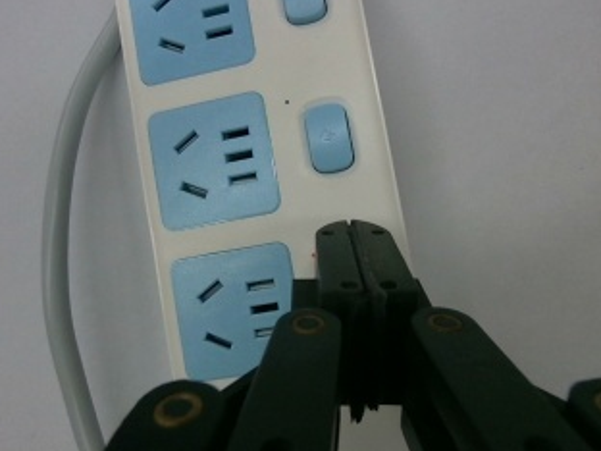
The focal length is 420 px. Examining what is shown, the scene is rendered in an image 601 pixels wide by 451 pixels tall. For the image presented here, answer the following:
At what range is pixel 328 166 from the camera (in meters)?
0.112

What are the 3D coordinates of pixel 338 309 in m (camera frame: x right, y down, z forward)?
(0.007, 0.015, 0.075)

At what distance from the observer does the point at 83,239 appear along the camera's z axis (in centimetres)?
15.4

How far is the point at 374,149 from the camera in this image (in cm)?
11.1

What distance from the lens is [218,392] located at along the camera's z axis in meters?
0.060

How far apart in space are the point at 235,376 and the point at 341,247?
0.053 m

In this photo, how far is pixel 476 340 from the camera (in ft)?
0.215

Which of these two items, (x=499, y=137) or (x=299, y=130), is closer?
(x=299, y=130)

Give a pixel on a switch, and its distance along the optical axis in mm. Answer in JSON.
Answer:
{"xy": [328, 137], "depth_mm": 112}

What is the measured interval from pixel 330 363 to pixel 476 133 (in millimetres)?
104

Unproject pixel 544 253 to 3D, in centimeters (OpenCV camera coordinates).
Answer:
(7.8, 0.9, 13.0)

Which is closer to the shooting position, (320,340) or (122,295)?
(320,340)

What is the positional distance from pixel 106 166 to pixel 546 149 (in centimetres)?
15.1

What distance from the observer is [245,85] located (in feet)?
0.384

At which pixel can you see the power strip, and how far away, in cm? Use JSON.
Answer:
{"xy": [370, 141], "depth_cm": 11.1}

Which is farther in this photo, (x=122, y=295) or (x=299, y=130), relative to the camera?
(x=122, y=295)

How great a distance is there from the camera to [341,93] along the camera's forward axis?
113mm

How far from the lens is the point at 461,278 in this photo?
0.134m
